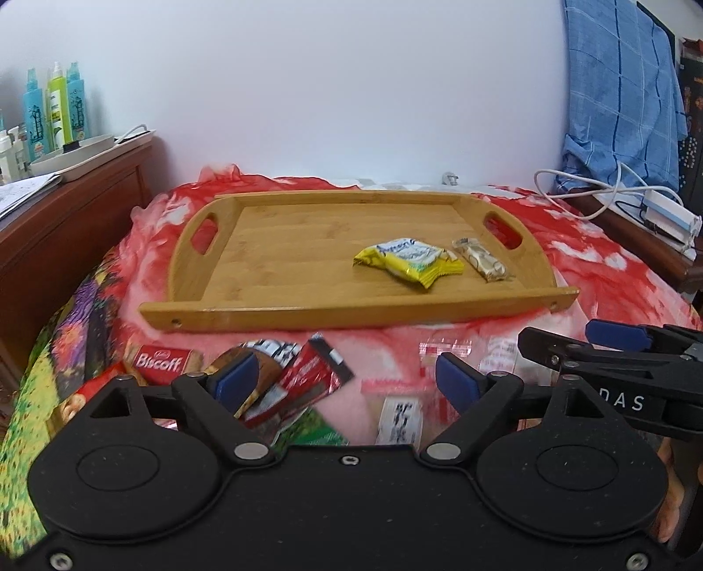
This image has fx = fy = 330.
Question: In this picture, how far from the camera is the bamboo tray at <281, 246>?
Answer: 0.342 meters

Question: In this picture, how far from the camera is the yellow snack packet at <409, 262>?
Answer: 0.272 meters

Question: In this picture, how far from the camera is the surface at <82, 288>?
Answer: 0.320 meters

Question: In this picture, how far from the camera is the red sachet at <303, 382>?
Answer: 0.191 meters

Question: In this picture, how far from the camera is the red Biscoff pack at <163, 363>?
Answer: 0.205 meters

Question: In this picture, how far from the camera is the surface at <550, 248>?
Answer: 0.371 meters

